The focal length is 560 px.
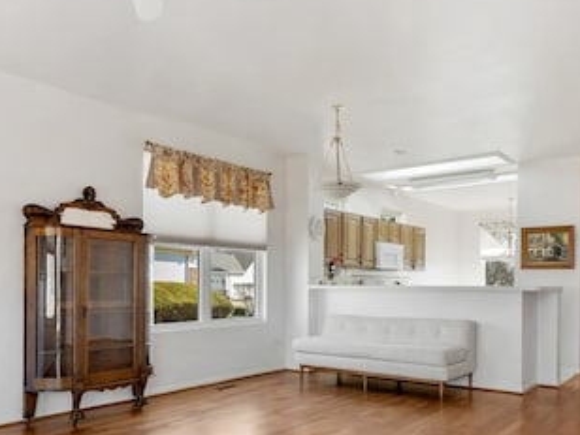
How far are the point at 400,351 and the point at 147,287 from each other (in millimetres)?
2484

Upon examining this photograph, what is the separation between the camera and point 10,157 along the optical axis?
181 inches

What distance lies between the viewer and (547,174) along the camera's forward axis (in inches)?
267

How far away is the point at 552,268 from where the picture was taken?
21.6 feet

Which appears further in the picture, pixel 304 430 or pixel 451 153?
pixel 451 153

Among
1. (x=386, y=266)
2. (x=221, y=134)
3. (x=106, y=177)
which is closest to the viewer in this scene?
(x=106, y=177)

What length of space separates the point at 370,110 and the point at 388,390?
285 centimetres

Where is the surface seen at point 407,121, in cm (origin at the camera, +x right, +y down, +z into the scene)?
(114, -90, 547)

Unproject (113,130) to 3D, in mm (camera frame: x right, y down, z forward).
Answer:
(-1575, -753, 5325)

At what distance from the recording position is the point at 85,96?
5109 millimetres

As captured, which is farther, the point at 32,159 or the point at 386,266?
the point at 386,266

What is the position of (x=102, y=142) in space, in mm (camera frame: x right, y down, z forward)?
(-1648, -640, 5225)

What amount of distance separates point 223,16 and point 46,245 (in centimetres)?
234

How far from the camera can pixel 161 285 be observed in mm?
5655

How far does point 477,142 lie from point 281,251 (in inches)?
103

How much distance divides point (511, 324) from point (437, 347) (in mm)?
833

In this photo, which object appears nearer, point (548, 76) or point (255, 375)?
point (548, 76)

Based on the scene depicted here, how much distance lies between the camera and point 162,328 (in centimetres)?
558

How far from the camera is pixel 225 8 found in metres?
3.40

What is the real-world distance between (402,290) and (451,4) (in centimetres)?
366

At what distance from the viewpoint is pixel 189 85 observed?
4.76m

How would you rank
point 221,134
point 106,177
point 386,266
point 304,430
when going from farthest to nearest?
point 386,266 > point 221,134 > point 106,177 > point 304,430

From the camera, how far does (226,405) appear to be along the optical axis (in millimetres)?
4977
